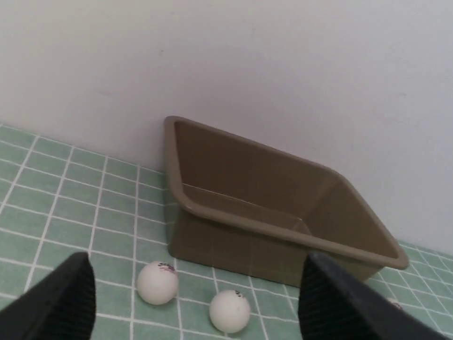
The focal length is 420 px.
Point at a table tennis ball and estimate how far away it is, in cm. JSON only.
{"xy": [157, 284], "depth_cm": 39.4}
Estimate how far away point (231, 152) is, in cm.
61.8
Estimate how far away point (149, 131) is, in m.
0.612
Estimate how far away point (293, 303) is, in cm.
50.2
